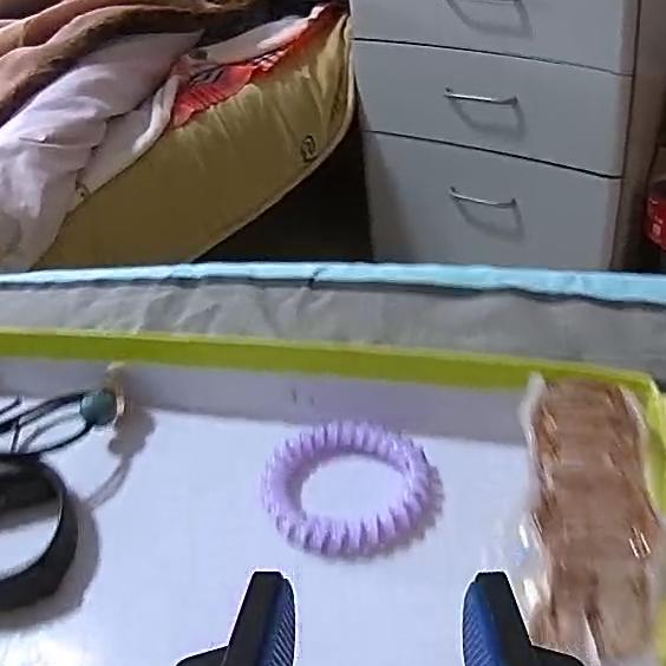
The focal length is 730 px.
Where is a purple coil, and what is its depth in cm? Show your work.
Position in the image: (341, 438)
Opposite edges: (263, 483), (432, 495)
Apparent size = √((432 − 263)² + (495 − 483)²) = 169 px
Real size ≈ 5.4 cm
Distance from the camera = focal length × real size ÷ apparent size = 730 × 5.4 ÷ 169 = 23.3 cm
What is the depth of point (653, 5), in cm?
75.3
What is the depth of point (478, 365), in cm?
22.8
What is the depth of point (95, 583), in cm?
21.0
